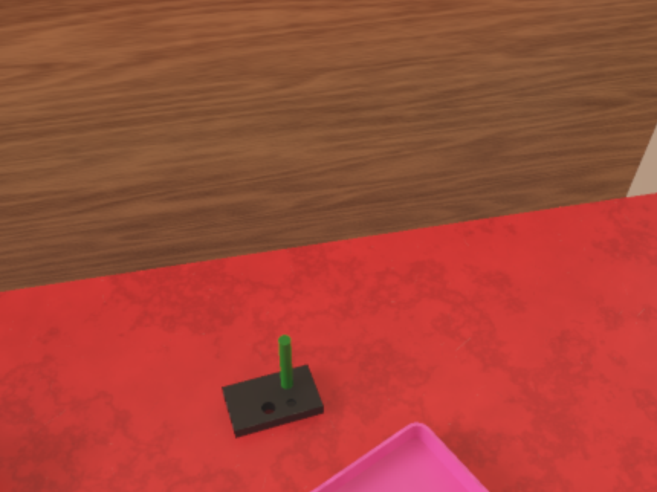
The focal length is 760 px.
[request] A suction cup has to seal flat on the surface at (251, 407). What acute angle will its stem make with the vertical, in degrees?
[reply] about 0°
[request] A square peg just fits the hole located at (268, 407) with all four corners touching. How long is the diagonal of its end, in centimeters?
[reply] about 1.2cm
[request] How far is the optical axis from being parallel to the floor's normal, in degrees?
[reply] about 43°
